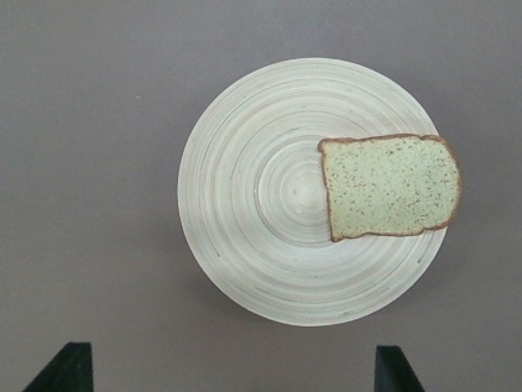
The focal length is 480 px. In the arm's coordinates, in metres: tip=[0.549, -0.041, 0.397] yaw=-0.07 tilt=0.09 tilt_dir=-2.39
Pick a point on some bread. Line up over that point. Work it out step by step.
Bread: at (389, 188)
Going straight down, the gripper lands at: (276, 179)
Offset right in the picture ≈ 0.115 m
Offset up in the picture ≈ -0.006 m
Picture right, in the arm's axes = (cos(yaw), sin(yaw)) = (cos(-0.07), sin(-0.07)) = (0.998, -0.070)
Picture up, in the arm's axes = (-sin(yaw), cos(yaw)) = (0.070, 0.998)
Move = offset right × picture right + offset up × picture up = 0.115 × (0.998, -0.070) + (-0.006) × (0.070, 0.998) = (0.114, -0.014) m
Goal = tip + move = (0.549, -0.041) + (0.114, -0.014) = (0.663, -0.055) m
Length of the move = √(0.114² + (-0.014)²) = 0.115 m
Lined up before moving (within 0.02 m)? 0.115 ≥ 0.02, so no
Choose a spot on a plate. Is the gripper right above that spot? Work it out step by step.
Plate: at (287, 273)
Going straight down, the gripper lands at: (276, 179)
Offset right in the picture ≈ 0.009 m
Offset up in the picture ≈ -0.106 m
Picture right, in the arm's axes = (cos(yaw), sin(yaw)) = (cos(-0.07), sin(-0.07)) = (0.998, -0.070)
Picture up, in the arm's axes = (-sin(yaw), cos(yaw)) = (0.070, 0.998)
Move = offset right × picture right + offset up × picture up = 0.009 × (0.998, -0.070) + (-0.106) × (0.070, 0.998) = (0.002, -0.106) m
Goal = tip + move = (0.549, -0.041) + (0.002, -0.106) = (0.551, -0.147) m
Length of the move = √(0.002² + (-0.106)²) = 0.106 m
Lined up (within 0.02 m)? 0.106 ≥ 0.02, so no
